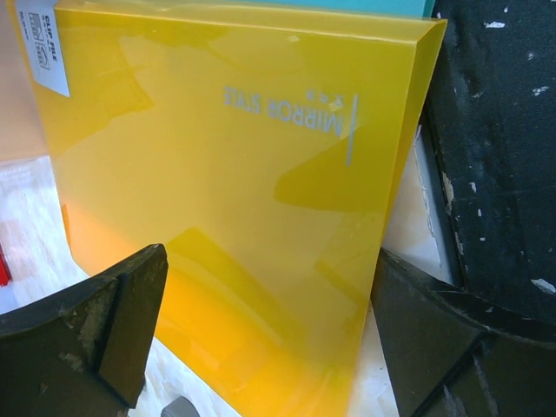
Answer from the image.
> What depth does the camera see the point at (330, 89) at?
4.4 in
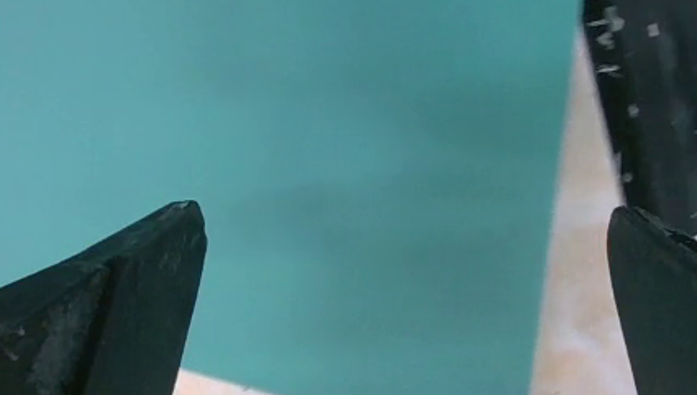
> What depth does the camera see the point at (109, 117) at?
8.7 in
